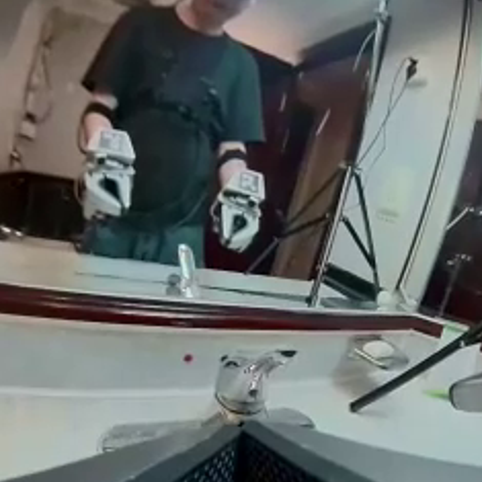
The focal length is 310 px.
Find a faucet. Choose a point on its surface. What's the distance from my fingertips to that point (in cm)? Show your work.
Where the fingertips would meet: at (258, 408), depth ≈ 11.0 cm
Faucet: at (243, 386), depth ≈ 29.0 cm
Ahead = object depth - fingertip depth = 29.0 - 11.0 = 18.0 cm
Right of the fingertips ≈ -0.2 cm
Down from the fingertips ≈ 6.5 cm
Distance = √(ahead² + right² + down²) = √(18.0² + (-0.2)² + 6.5²) = 19.1 cm
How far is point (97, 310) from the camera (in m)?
0.32
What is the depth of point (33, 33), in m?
1.20
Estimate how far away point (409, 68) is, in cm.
91.7
